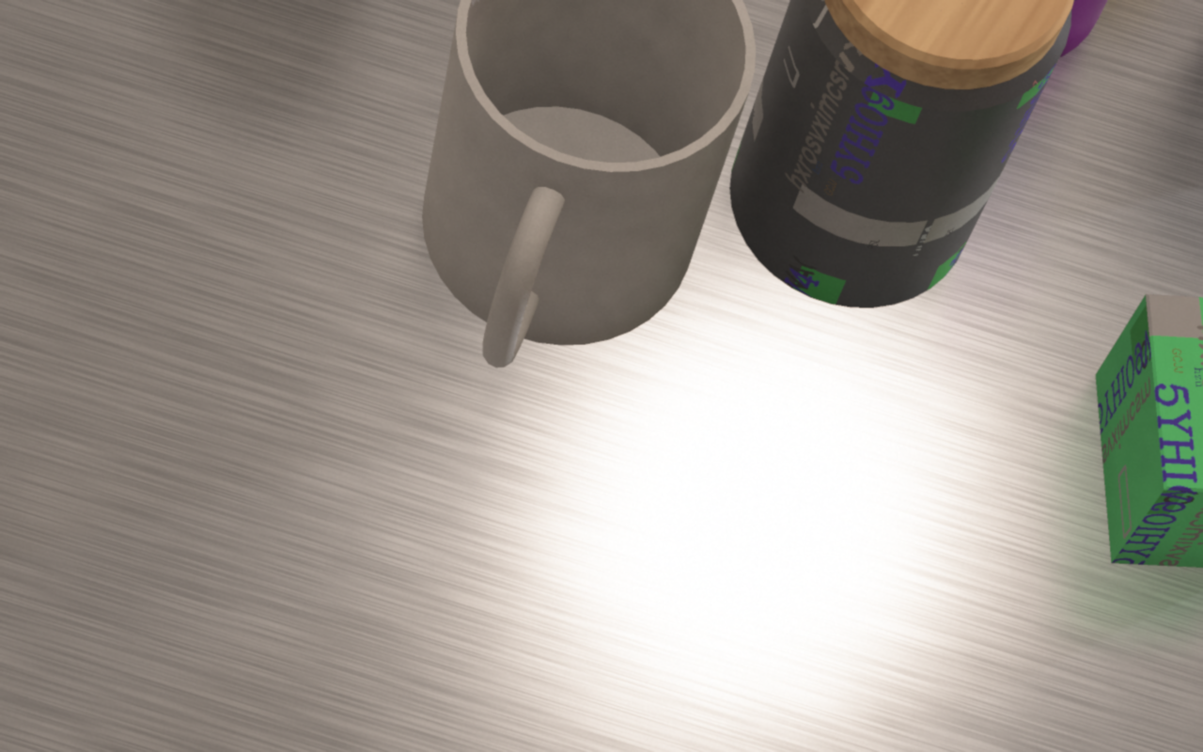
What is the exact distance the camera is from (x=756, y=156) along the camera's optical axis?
39.77 inches

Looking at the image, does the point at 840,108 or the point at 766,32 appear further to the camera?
the point at 766,32

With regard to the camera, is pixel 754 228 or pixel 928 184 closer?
pixel 928 184

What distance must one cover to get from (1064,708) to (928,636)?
47mm

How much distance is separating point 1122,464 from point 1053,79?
0.511 feet

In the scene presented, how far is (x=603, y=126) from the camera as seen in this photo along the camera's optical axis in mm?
1056

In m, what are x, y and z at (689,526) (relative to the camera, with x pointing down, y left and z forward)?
(0.047, -0.027, 1.001)

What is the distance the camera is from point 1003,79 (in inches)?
36.36

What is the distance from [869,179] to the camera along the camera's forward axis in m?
0.966

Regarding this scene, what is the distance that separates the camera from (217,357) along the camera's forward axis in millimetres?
1004

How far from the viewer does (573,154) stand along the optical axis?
1050 millimetres

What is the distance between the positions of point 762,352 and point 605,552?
8.9 cm

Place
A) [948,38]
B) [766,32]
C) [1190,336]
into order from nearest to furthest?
[948,38]
[1190,336]
[766,32]

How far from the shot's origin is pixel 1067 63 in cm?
109.8

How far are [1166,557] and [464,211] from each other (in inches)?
9.74

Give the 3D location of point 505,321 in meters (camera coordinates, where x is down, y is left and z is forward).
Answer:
(-0.016, 0.028, 0.940)

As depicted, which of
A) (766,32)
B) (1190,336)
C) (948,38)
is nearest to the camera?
(948,38)

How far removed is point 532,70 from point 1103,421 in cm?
21.6

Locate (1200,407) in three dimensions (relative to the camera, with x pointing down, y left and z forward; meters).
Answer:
(0.010, -0.183, 0.977)

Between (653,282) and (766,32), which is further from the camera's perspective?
(766,32)

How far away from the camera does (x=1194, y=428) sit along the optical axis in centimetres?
97.4

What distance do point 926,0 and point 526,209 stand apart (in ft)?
0.427

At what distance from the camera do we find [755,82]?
3.532ft
